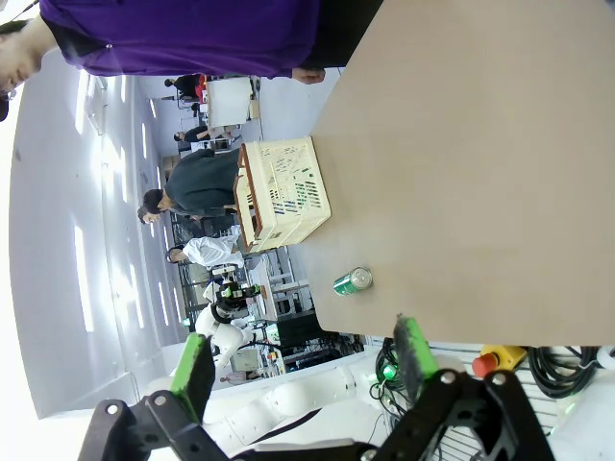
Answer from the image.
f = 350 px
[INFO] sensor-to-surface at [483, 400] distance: 8.8 cm
